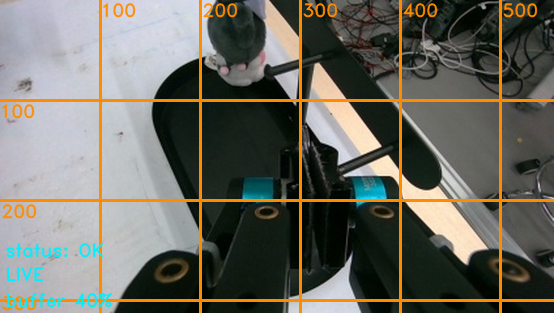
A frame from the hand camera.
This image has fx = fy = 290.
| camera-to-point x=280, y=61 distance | 40.1 centimeters |
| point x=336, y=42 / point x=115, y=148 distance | 29.1 centimeters |
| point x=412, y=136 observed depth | 13.4 centimeters |
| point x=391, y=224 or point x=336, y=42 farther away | Point x=336, y=42 |
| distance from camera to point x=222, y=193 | 31.6 centimeters |
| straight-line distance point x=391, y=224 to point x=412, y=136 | 8.1 centimeters |
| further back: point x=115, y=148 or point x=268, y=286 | Point x=115, y=148 |
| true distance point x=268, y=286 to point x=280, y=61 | 38.4 centimeters |
